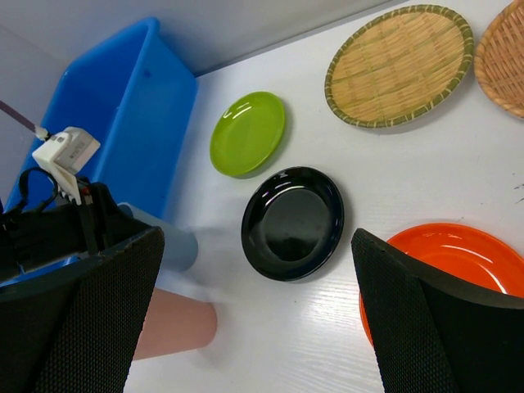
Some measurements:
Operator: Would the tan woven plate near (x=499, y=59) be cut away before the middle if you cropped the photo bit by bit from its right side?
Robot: Yes
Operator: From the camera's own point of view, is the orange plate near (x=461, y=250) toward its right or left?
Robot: Right
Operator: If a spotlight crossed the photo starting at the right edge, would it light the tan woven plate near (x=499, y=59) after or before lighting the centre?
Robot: Before
